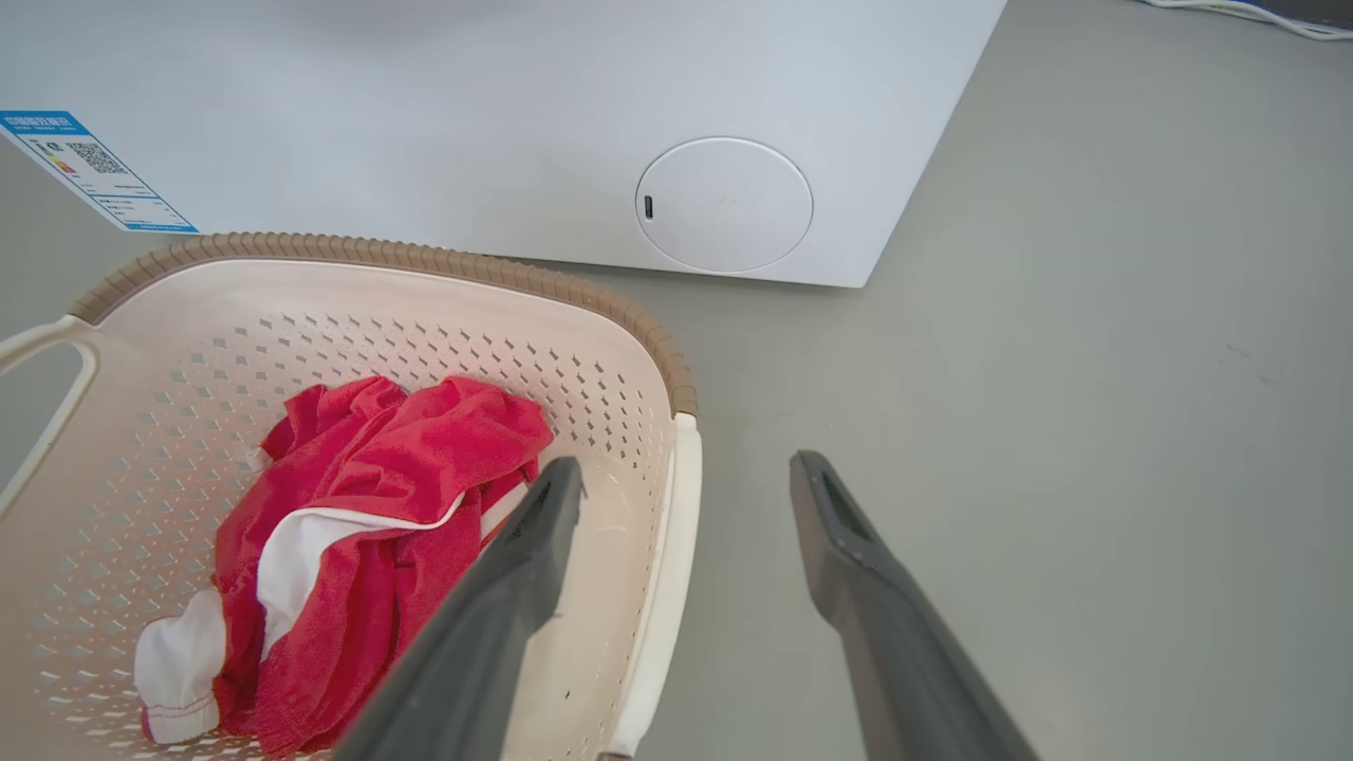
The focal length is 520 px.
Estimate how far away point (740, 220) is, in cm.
30.0
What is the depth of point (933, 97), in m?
0.21
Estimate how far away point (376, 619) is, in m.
0.22
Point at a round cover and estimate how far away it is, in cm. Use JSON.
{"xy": [724, 204], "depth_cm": 28.9}
